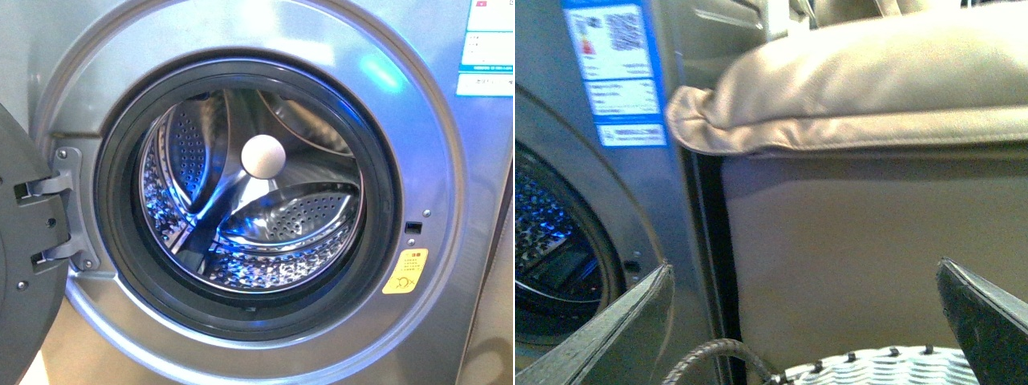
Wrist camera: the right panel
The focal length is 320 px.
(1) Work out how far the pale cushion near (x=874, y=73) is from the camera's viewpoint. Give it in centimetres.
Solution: 25cm
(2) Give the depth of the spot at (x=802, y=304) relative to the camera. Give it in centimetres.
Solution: 38cm
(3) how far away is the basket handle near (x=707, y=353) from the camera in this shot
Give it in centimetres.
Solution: 23cm
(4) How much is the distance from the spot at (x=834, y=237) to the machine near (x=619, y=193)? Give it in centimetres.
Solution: 22cm
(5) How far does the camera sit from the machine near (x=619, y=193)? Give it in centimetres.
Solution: 32cm
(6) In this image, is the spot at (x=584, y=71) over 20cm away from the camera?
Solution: yep
